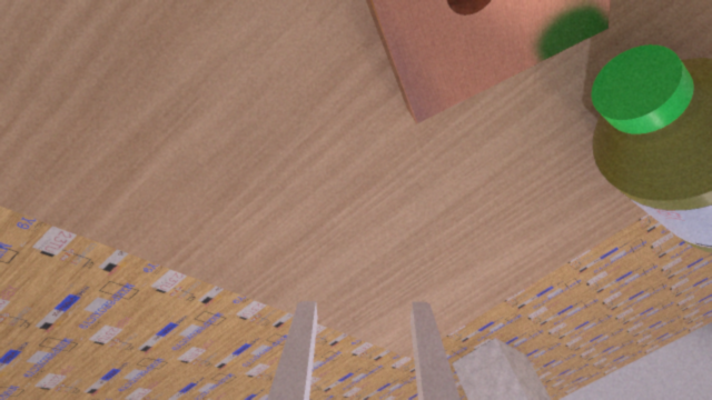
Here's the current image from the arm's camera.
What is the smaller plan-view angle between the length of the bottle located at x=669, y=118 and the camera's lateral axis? Approximately 39 deg.
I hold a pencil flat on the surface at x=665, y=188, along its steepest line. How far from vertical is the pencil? Approximately 38 deg.
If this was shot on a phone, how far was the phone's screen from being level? Approximately 47 deg.
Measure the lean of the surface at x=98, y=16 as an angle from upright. Approximately 90 deg.
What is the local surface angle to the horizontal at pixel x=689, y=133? Approximately 35 deg.
